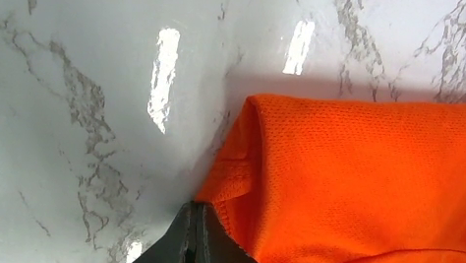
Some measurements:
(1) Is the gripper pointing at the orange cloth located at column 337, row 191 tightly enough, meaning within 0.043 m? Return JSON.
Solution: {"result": false}
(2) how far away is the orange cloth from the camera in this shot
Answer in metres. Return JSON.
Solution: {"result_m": 0.16}
